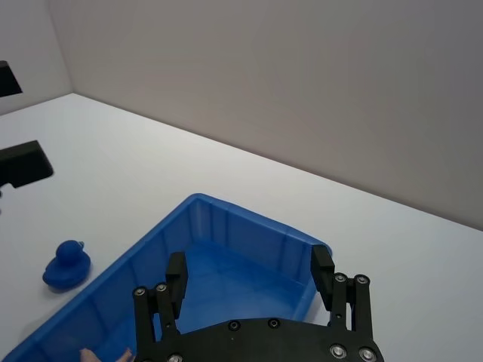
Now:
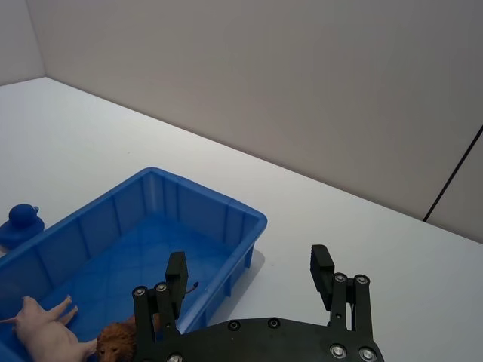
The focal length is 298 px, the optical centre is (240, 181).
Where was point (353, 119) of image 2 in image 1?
[410, 127]
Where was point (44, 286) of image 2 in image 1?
[100, 334]
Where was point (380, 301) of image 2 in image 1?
[464, 337]
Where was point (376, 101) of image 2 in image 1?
[438, 106]
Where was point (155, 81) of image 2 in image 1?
[185, 93]
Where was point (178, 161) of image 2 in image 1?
[217, 177]
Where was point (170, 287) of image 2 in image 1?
on the gripper
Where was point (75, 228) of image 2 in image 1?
[127, 270]
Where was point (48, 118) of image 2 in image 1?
[80, 137]
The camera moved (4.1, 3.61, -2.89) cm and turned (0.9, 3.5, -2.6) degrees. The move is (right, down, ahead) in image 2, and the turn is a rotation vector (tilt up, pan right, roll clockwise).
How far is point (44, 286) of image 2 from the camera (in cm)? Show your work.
Same point in image 1: (100, 334)
Lens distortion: small
With the camera's turn undone = (100, 334) rotated by (-0.9, -3.5, 2.6) degrees = (69, 338)
Parallax in y = 338 - 286 = 52 px
Pixels from centre = 338 - 181 = 157 px
Depth = (focal length × move down - pixels from centre × move ahead) / parallax = (298 × 3.61 - 157 × (-2.89)) / 52 = (1075.78 - (-453.73)) / 52 = 1529.51 / 52 = 29.4 cm
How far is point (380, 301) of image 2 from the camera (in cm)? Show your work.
Same point in image 1: (464, 337)
Lens distortion: small
With the camera's turn undone = (464, 337) rotated by (-0.9, -3.5, 2.6) degrees = (431, 346)
Parallax in x = 431 - 380 = 51 px
Pixels from centre = 431 - 240 = 191 px
Depth = (focal length × move right - pixels from centre × move ahead) / parallax = (298 × 4.1 - 191 × (-2.89)) / 51 = (1221.8 - (-551.99)) / 51 = 1773.79 / 51 = 34.8 cm
